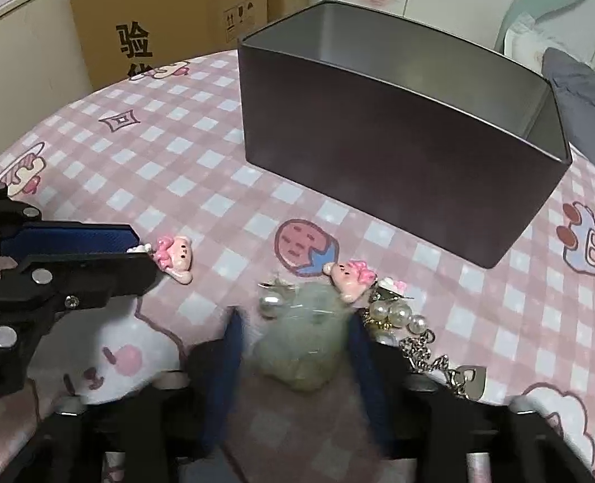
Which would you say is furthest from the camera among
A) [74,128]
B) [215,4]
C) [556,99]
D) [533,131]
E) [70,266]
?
[215,4]

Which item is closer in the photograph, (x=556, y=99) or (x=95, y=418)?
(x=95, y=418)

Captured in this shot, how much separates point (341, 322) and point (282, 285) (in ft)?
0.091

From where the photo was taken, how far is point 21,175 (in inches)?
6.61

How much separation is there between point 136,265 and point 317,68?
0.098 metres

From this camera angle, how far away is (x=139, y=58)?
2.304 feet

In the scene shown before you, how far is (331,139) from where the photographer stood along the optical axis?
0.139 m

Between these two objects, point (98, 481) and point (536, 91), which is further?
point (536, 91)

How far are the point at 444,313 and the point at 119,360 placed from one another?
5.09 inches

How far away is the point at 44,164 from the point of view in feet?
0.570

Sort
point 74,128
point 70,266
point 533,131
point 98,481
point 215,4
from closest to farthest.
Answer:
point 98,481 < point 70,266 < point 533,131 < point 74,128 < point 215,4

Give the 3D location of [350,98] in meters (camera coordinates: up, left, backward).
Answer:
(0.053, -0.020, -0.120)

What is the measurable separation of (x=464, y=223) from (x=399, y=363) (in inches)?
2.88

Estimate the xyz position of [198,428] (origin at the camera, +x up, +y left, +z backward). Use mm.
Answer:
(-42, 22, -67)

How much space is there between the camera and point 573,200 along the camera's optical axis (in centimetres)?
17.8

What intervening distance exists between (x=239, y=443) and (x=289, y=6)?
1138 millimetres

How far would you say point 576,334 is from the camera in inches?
4.85

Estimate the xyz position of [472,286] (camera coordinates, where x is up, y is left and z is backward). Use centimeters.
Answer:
(-2.0, -7.7, -13.9)

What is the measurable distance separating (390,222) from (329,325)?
61 millimetres

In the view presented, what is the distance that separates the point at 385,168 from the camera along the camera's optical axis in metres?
0.136

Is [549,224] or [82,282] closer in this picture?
[82,282]

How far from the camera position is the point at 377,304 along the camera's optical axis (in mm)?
128

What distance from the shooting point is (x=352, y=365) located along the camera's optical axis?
0.108 metres
